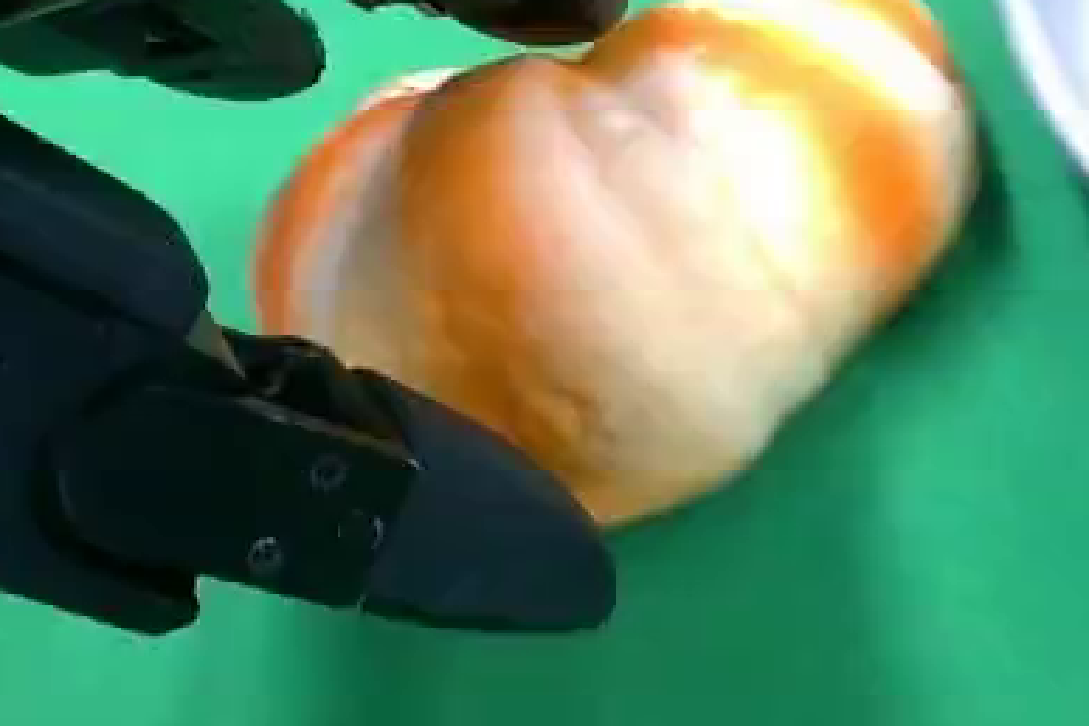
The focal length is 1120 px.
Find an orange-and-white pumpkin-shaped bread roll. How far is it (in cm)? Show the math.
Location: (620, 249)
Opposite edges: (569, 60), (700, 491)
Apparent size = sqrt((700 - 569)^2 + (491 - 60)^2) = 450 px
Real size ≈ 5.4 cm
Depth = focal length * real size / apparent size = 1120 * 5.4 / 450 = 13.4 cm
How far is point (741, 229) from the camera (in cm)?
12.7
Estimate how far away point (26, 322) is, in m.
0.08
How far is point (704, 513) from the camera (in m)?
0.14
